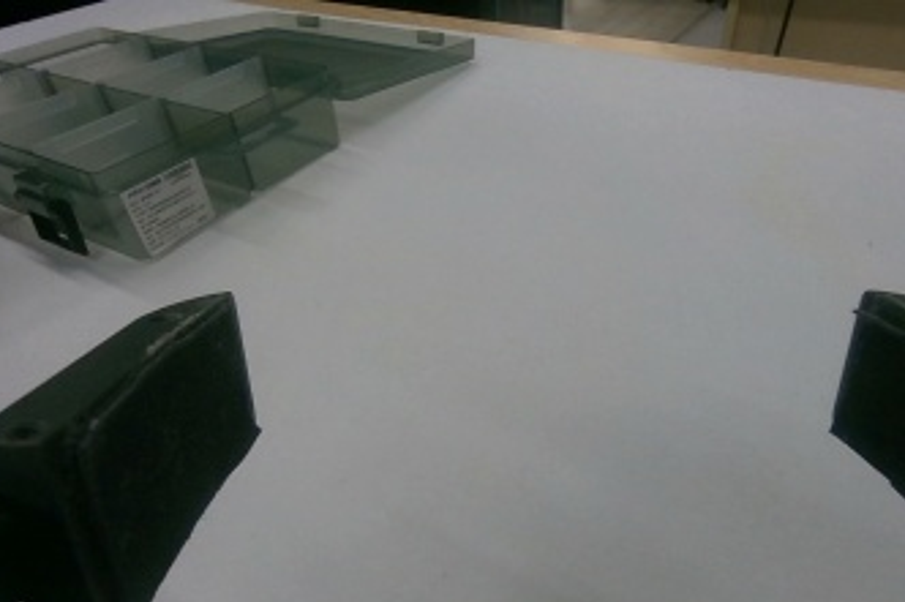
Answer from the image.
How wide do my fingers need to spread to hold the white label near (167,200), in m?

0.031 m.

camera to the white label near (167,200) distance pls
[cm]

24.1 cm.

